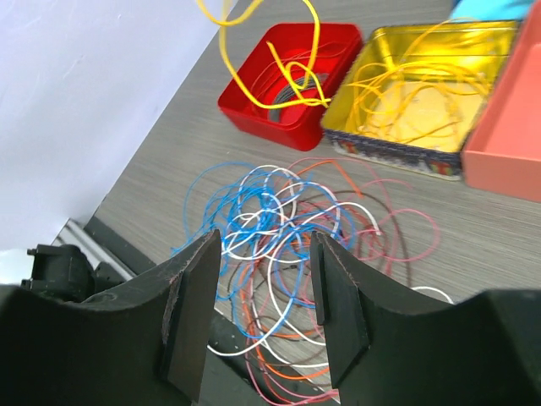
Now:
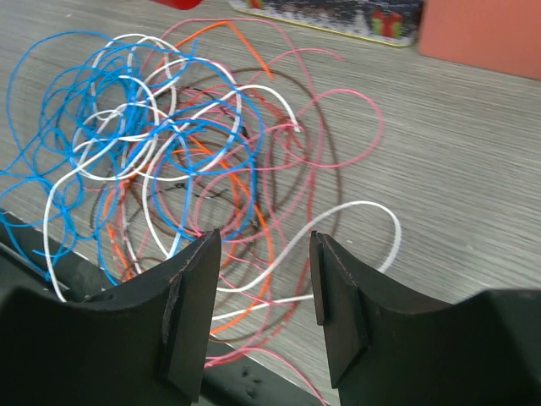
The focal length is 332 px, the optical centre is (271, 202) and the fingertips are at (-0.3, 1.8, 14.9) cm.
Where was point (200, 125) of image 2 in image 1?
[310, 227]
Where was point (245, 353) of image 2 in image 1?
[332, 395]
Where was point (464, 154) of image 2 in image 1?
[506, 258]
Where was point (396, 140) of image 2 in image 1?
[452, 245]
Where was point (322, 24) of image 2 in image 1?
[397, 164]
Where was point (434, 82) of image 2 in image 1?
[480, 205]
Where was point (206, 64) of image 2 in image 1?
[316, 187]
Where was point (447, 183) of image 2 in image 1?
[493, 278]
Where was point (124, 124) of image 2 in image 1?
[260, 223]
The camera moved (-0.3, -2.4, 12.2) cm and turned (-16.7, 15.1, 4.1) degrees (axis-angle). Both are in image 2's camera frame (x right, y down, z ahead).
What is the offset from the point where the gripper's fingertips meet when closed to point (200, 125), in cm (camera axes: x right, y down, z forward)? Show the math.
Same point in image 1: (310, 227)
Lens distortion: small
Without the rotation = (310, 227) rotated by (16.7, -15.1, -4.1) degrees = (219, 129)
Shift in x = 219 − 200 = 19 px
Pixels from centre = 219 − 271 = -52 px
Depth = (focal length × move right − pixels from centre × move ahead) / shift = (332 × (-0.3) − (-52) × 12.2) / 19 = (-99.6 − (-634.4)) / 19 = 534.8 / 19 = 28.1 cm
Right of the camera = (x − centre x) × depth / focal length = (200 − 271) × 28.1 / 332 = -6.0 cm
Down from the camera = (y − centre y) × depth / focal length = (125 − 202) × 28.1 / 332 = -6.5 cm
From the fingertips = (right, down, depth) − fingertips = (-6.0, -6.5, 28.1) − (-0.3, 1.8, 14.9) = (-5.7, -8.3, 13.2) cm
Between the fingers? no
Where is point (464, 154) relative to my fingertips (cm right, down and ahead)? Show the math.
Same point in image 1: (506, 258)
Lens distortion: small
Without the rotation = (506, 258) rotated by (16.7, -15.1, -4.1) degrees = (393, 147)
Shift in x = 393 − 464 = -71 px
Pixels from centre = 393 − 271 = 122 px
Depth = (focal length × move right − pixels from centre × move ahead) / shift = (332 × (-0.3) − 122 × 12.2) / (-71) = (-99.6 − 1488.4) / (-71) = -1588 / (-71) = 22.4 cm
Right of the camera = (x − centre x) × depth / focal length = (464 − 271) × 22.4 / 332 = 13.0 cm
Down from the camera = (y − centre y) × depth / focal length = (154 − 202) × 22.4 / 332 = -3.2 cm
From the fingertips = (right, down, depth) − fingertips = (13.0, -3.2, 22.4) − (-0.3, 1.8, 14.9) = (13.3, -5.0, 7.5) cm
Between the fingers? no
